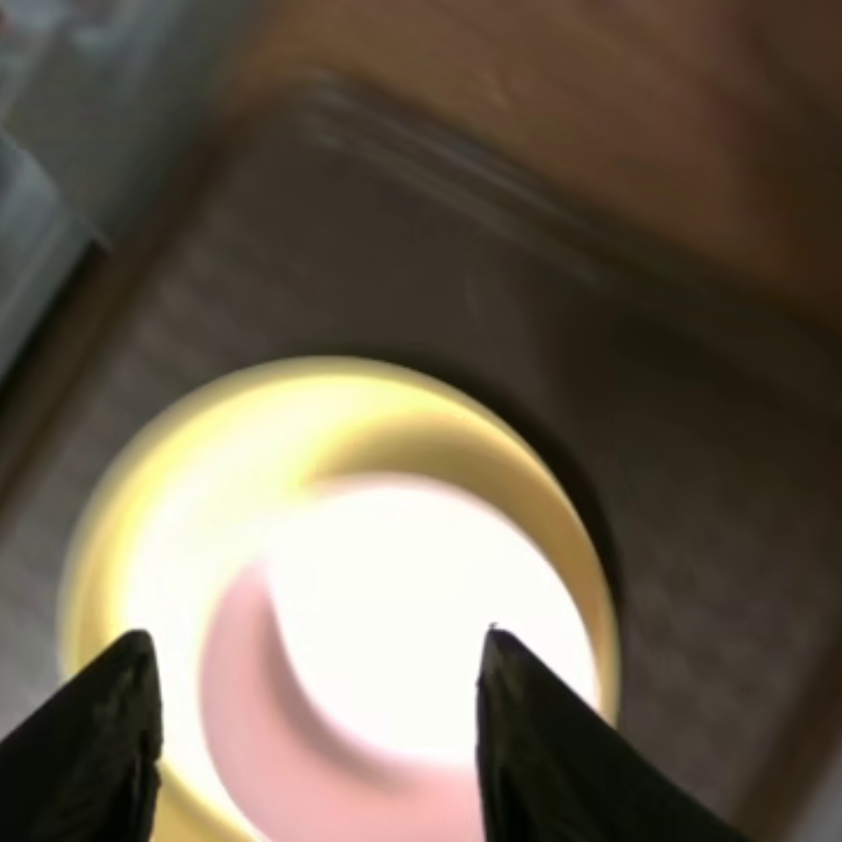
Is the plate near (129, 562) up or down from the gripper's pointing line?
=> down
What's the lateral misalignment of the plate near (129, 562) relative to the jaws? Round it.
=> 0.07 m to the left
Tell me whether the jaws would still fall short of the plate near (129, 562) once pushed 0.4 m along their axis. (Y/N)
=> N
